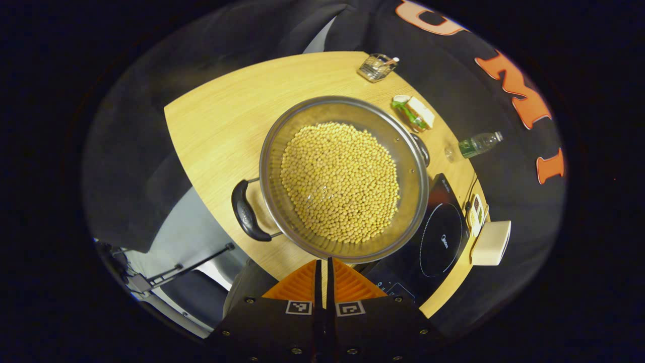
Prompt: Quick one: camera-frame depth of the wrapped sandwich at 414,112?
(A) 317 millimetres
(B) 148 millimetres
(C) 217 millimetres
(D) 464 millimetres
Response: A

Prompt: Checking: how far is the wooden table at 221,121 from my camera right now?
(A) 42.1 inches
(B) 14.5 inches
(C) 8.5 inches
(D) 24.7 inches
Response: C

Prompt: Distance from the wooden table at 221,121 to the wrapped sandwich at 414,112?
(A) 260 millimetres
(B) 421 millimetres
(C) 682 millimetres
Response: B

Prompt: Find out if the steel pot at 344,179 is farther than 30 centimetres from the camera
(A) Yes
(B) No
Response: B

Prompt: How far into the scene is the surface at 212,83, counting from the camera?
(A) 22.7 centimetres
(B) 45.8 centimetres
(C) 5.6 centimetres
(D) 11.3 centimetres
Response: A

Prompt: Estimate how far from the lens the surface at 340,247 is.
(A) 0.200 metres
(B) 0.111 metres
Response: A

